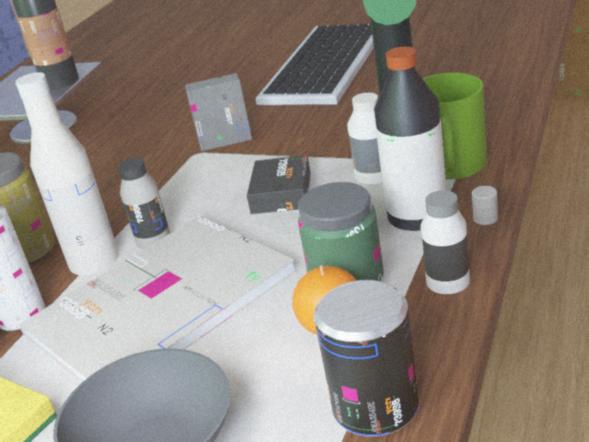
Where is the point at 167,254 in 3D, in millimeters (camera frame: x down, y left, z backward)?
(38, 143, -948)

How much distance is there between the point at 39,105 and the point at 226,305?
28.5cm

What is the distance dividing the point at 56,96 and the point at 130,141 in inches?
5.24

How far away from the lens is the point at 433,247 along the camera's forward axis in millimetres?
806

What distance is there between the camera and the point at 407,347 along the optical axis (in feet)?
2.159

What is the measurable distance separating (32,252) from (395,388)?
522 millimetres

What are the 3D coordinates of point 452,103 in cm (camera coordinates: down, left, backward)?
(-13.4, -18.0, -96.1)

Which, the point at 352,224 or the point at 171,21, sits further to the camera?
the point at 171,21

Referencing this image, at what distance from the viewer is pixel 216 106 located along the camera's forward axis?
1.164m

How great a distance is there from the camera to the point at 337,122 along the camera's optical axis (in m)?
1.200

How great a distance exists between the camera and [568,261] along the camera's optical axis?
5.984 ft

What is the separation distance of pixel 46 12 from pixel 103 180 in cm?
28.1

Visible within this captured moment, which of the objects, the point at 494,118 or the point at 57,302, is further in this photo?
the point at 494,118

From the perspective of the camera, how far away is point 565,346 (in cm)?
160.5

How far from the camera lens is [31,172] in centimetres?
122.7

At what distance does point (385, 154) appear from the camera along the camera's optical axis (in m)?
0.899

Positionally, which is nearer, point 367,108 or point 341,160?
point 367,108
